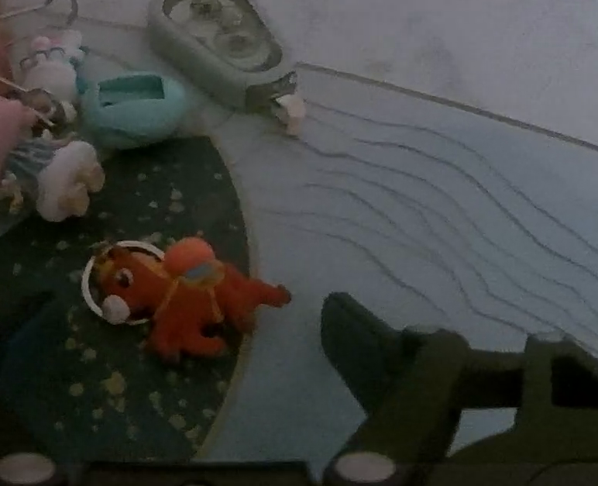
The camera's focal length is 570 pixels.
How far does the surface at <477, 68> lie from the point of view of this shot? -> 245 mm
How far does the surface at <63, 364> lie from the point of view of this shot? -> 154 mm
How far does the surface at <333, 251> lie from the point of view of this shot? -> 185 mm
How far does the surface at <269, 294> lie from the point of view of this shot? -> 160 mm
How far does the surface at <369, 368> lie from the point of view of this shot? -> 112 mm
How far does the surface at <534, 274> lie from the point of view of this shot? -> 188 mm
